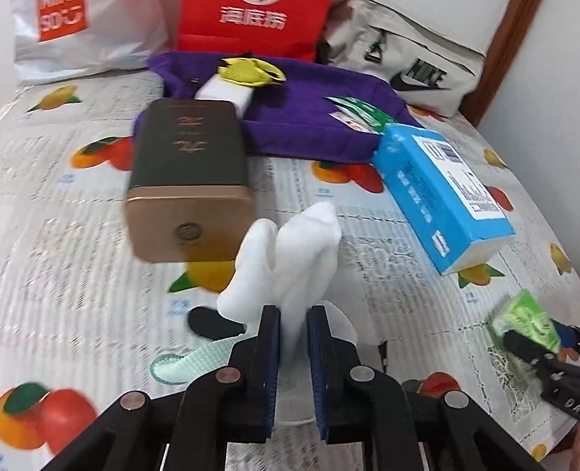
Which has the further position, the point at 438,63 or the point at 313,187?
the point at 438,63

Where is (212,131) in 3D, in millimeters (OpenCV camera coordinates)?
(-55, -74, 206)

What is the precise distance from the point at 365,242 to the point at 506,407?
198 millimetres

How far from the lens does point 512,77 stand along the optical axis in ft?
1.82

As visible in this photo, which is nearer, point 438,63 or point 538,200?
point 438,63

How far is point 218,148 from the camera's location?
19.5 cm

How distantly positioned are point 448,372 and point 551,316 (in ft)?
0.68

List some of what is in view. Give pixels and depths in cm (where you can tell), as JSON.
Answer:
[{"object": "purple towel", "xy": [312, 119]}, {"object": "white sock", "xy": [292, 265], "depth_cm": 13.6}, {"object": "beige Nike pouch", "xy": [403, 59], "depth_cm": 44.4}, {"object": "white sponge", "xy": [225, 92], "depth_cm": 29.5}, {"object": "mint-trimmed sock", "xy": [192, 360]}, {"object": "fruit-print tablecloth", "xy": [46, 280], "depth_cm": 16.4}]

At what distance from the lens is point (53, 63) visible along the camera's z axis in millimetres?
293

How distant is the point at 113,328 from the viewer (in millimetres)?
161

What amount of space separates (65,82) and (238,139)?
1.160 feet

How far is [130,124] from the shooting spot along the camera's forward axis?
0.947ft

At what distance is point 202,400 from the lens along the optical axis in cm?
6.5

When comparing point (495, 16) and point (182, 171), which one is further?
point (495, 16)

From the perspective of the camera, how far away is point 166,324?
17.4cm

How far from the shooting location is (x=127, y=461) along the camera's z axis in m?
0.04

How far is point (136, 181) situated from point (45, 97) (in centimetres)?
32.4

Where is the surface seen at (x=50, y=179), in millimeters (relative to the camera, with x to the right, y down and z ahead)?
(-219, -52, 217)
